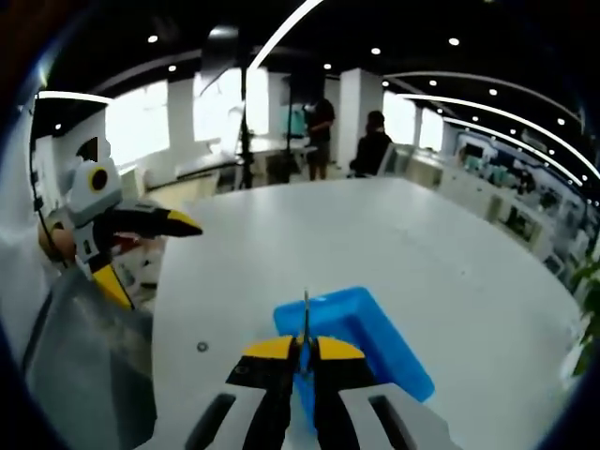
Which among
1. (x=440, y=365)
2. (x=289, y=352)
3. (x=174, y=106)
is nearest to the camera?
(x=289, y=352)

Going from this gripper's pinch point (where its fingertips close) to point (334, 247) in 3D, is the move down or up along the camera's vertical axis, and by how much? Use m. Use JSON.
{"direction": "up", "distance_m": 0.046}

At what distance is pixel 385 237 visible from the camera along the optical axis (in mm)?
460

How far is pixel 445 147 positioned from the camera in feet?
14.795

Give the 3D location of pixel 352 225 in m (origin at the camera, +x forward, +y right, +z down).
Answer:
(0.508, 0.130, -0.037)

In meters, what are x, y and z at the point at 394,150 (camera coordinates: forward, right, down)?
(1.402, 0.761, -0.739)

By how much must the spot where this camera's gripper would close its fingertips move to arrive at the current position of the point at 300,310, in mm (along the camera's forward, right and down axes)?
(102, -6, 24)

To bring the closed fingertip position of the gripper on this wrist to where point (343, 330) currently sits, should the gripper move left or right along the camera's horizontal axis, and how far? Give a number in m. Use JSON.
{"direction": "right", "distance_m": 0.052}

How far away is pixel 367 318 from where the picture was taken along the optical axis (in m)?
0.237

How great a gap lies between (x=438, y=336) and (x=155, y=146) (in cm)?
429.6

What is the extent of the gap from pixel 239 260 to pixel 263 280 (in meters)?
0.078

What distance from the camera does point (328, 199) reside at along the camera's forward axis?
2.160 feet

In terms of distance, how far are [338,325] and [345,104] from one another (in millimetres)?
4043

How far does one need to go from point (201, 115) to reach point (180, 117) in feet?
1.353

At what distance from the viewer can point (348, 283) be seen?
0.328 m

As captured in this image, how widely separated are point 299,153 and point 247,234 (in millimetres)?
1875

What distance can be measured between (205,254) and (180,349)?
219mm

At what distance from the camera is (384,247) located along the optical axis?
1.394 feet

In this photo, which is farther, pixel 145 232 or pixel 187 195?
pixel 187 195

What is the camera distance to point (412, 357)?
15.5cm

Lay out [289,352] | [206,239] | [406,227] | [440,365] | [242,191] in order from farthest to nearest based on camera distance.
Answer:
1. [242,191]
2. [406,227]
3. [206,239]
4. [440,365]
5. [289,352]

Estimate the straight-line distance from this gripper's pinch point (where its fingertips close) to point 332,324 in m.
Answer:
0.145

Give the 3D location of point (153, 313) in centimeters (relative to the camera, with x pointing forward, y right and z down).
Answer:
(24.7, -25.0, 12.4)

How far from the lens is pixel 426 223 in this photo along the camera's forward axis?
0.538 m

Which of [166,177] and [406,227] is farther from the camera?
[166,177]

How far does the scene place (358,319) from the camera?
0.836 feet

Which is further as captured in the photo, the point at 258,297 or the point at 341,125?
the point at 341,125
